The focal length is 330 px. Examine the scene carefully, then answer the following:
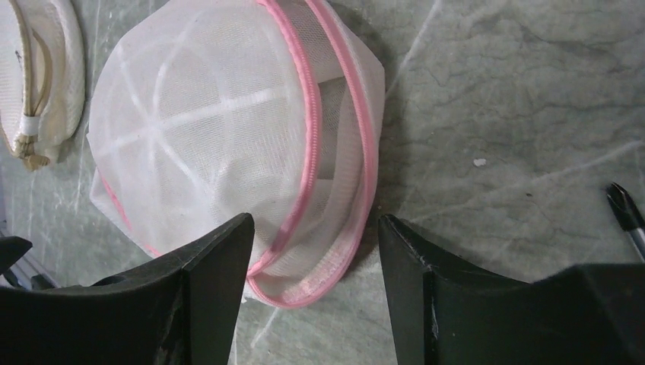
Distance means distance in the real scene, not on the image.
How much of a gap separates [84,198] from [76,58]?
5.70 inches

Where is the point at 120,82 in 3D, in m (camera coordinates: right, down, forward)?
(-0.108, -0.051, 0.170)

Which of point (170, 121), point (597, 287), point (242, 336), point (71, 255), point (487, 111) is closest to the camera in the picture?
point (597, 287)

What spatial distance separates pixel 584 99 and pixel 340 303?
0.450 feet

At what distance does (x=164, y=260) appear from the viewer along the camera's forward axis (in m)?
0.091

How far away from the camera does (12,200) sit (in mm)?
521

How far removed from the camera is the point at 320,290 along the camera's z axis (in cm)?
15.9

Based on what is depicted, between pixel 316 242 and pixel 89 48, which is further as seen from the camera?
pixel 89 48

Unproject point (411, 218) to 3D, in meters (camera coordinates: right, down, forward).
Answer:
(0.037, 0.017, 0.147)

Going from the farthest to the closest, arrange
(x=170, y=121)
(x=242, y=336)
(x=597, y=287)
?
(x=242, y=336)
(x=170, y=121)
(x=597, y=287)

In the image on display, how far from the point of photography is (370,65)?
0.461 feet

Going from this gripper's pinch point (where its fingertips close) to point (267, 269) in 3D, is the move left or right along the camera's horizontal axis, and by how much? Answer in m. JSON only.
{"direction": "left", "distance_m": 0.024}

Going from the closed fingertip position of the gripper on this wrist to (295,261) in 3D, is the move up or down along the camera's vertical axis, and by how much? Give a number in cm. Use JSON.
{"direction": "down", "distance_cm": 2.0}

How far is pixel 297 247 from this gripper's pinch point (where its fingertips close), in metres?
0.016

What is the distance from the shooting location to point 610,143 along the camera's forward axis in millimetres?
106

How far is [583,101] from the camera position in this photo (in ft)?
0.356

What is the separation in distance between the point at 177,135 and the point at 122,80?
5.1 cm

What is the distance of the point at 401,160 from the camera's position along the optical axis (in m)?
0.147

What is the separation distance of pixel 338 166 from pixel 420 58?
56 mm

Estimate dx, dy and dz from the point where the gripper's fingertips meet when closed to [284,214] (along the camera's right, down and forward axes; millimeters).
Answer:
(-13, -4, -10)

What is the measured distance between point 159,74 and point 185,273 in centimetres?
11.0

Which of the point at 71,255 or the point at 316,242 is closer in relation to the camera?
the point at 316,242

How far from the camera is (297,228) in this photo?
0.142m

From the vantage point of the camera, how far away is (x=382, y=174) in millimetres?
152

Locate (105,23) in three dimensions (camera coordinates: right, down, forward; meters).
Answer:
(-0.196, -0.138, 0.287)

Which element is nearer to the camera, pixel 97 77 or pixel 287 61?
pixel 287 61

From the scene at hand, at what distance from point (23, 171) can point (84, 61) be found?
0.914 feet
